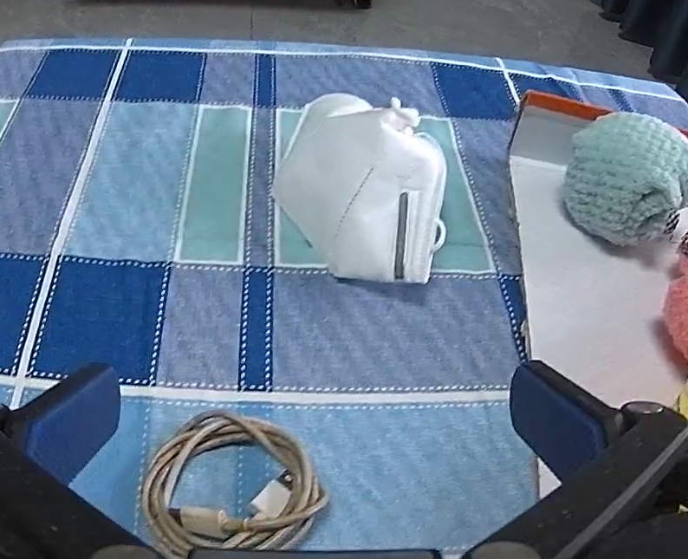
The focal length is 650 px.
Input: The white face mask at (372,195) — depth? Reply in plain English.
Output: The z-distance from the camera to the white face mask at (372,195) is 311 millimeters.
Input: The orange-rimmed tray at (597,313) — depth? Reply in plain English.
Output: The z-distance from the camera to the orange-rimmed tray at (597,313) is 324 millimeters.
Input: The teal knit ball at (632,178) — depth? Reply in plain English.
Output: The z-distance from the camera to the teal knit ball at (632,178) is 318 millimeters.
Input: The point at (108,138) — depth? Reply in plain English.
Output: The z-distance from the camera to the point at (108,138) is 366 millimeters.
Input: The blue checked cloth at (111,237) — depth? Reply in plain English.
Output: The z-distance from the camera to the blue checked cloth at (111,237) is 317 millimeters.
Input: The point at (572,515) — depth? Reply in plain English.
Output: The z-distance from the camera to the point at (572,515) is 71 millimeters.
